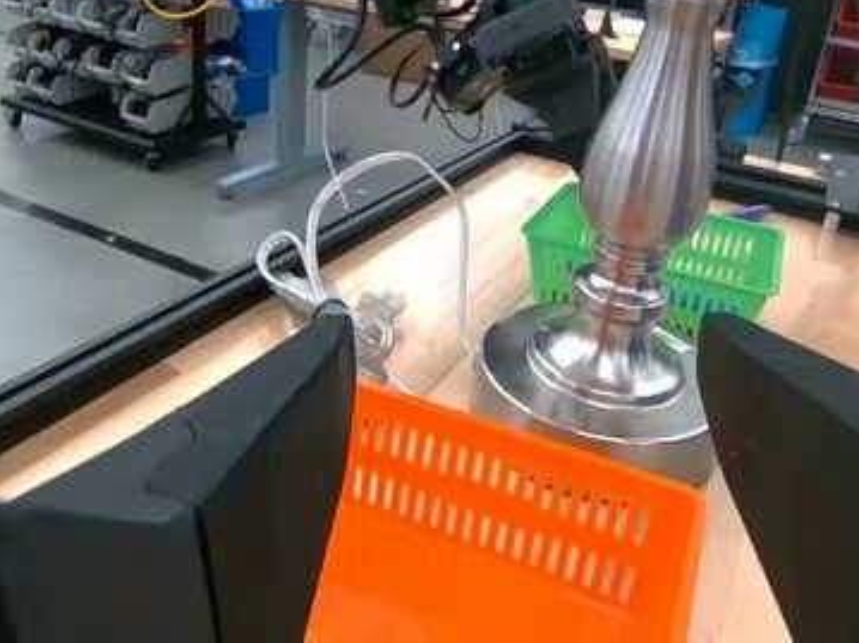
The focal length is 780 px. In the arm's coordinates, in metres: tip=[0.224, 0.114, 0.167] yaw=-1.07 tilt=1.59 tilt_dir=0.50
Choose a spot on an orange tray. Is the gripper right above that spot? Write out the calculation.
Orange tray: at (513, 539)
Going straight down, the gripper lands: below the picture
Error right in the picture ≈ 0.025 m
Error up in the picture ≈ 0.143 m
Picture right, in the arm's axes = (cos(yaw), sin(yaw)) = (cos(-1.07), sin(-1.07)) = (0.480, -0.877)
Picture up, in the arm's axes = (-sin(yaw), cos(yaw)) = (0.877, 0.480)
Move = error right * picture right + error up * picture up = 0.025 * (0.480, -0.877) + 0.143 * (0.877, 0.480) = (0.137, 0.047) m
New position = tip + move = (0.224, 0.114) + (0.137, 0.047) = (0.361, 0.161) m
Distance to move = sqrt(0.137^2 + 0.047^2) = 0.145 m
Lined up (within 0.02 m)? 0.145 >= 0.02, so no
